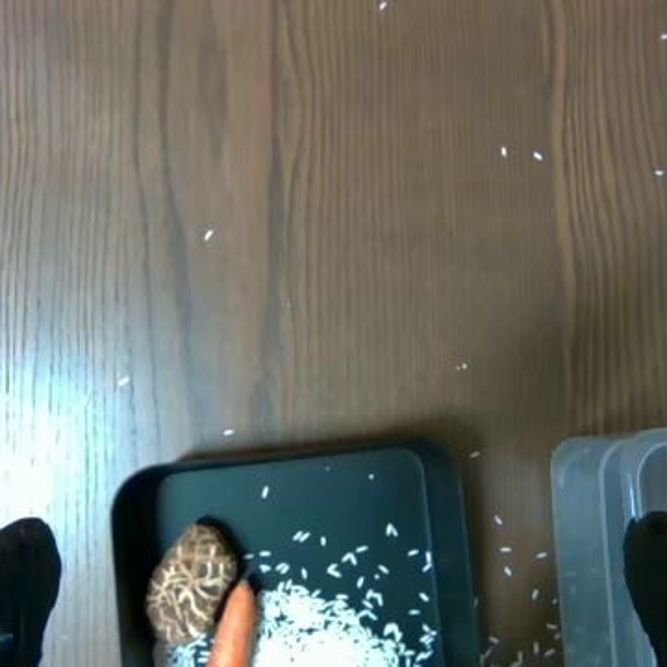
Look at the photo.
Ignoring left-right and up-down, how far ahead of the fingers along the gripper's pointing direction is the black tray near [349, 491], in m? 0.214 meters
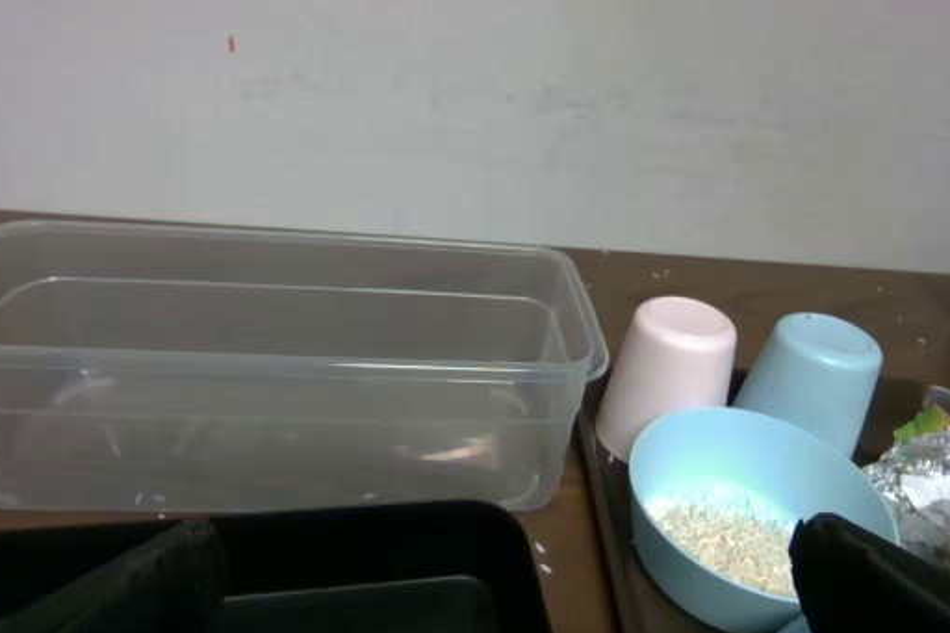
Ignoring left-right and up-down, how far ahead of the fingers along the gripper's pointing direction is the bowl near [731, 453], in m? 0.194 meters
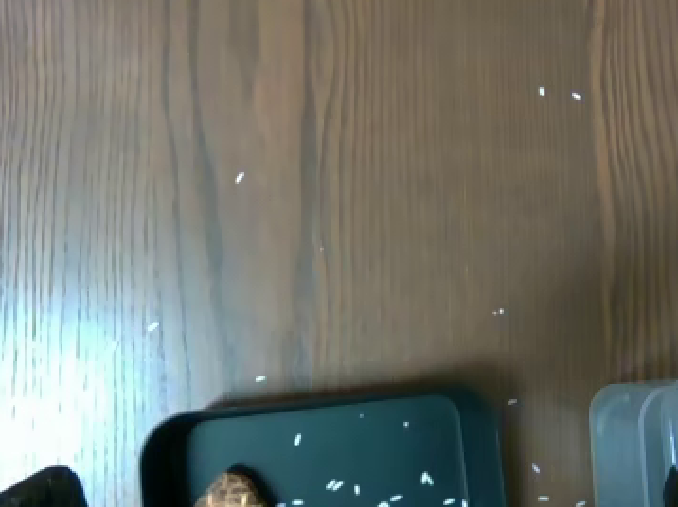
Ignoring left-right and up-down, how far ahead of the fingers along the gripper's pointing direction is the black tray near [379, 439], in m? 0.212 meters
